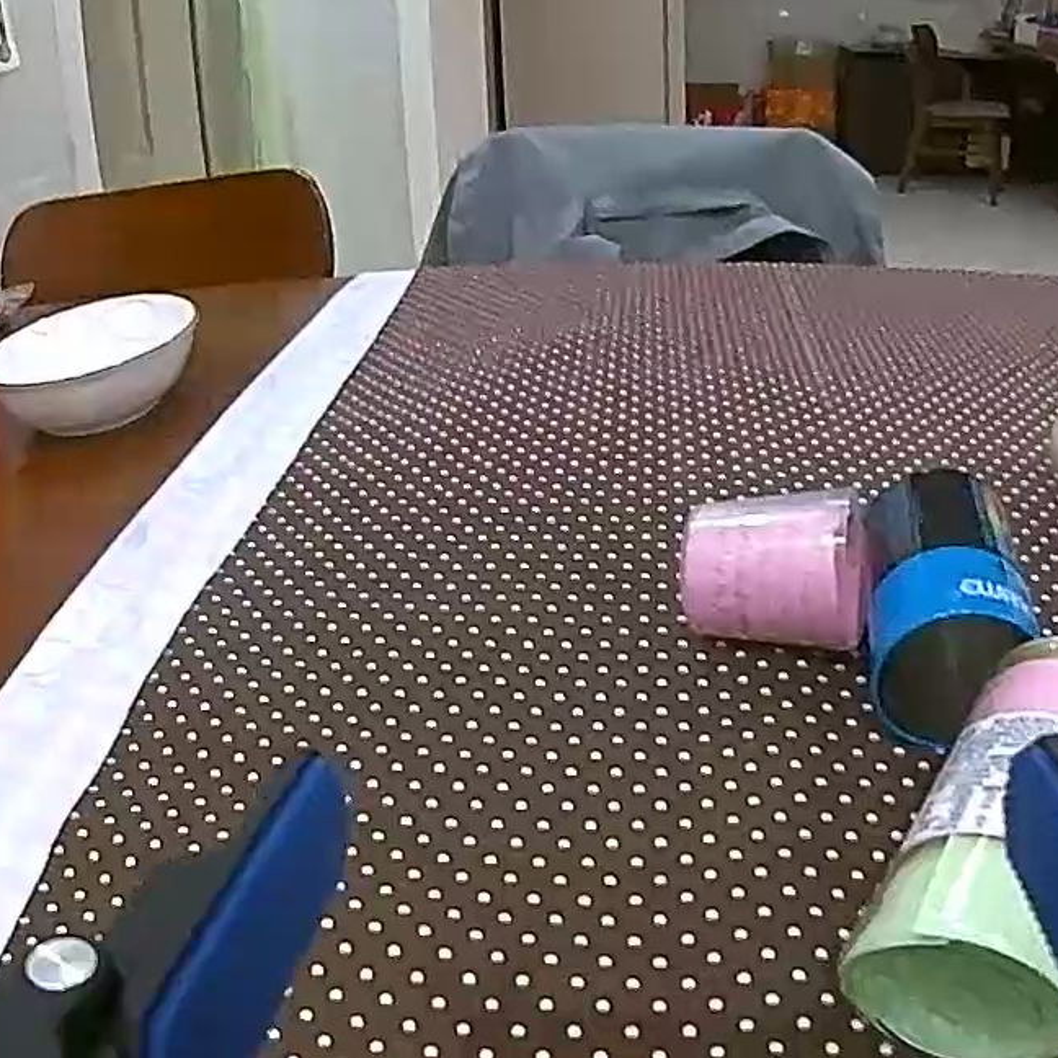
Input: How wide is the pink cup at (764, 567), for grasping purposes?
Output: 71 millimeters
